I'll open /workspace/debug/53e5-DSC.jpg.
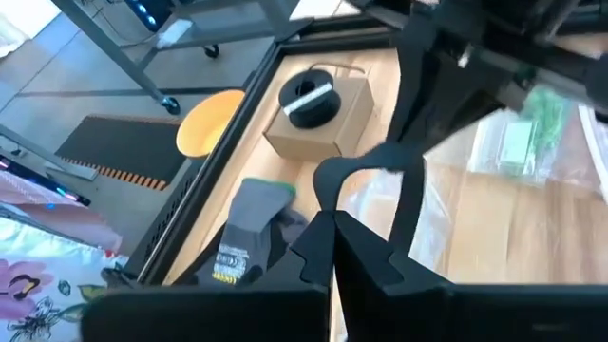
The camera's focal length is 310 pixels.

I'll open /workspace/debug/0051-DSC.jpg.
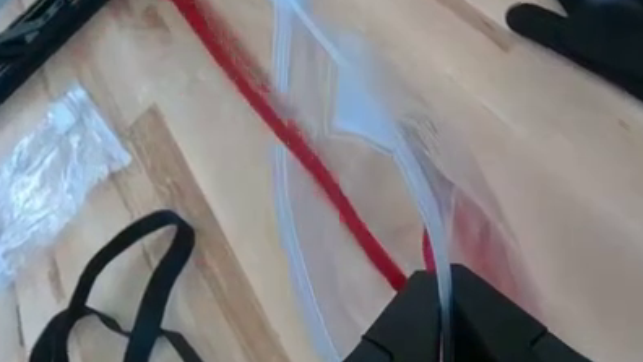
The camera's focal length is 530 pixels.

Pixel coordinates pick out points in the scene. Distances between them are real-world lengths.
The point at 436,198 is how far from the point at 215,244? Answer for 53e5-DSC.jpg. 25.6 cm
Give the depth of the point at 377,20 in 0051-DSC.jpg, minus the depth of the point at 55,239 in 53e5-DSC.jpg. -55.3 cm
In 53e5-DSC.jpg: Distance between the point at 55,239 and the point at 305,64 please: 94.3 cm
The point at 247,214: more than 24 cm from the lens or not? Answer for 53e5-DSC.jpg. yes
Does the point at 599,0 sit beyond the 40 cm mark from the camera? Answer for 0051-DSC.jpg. no
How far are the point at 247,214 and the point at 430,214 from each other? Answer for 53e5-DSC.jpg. 20.4 cm
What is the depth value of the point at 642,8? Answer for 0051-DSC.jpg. 25.9 cm
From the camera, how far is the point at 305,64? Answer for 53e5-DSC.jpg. 52.5 cm
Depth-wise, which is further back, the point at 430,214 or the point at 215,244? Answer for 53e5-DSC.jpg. the point at 215,244
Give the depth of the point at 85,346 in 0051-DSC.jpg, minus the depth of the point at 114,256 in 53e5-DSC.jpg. -72.3 cm
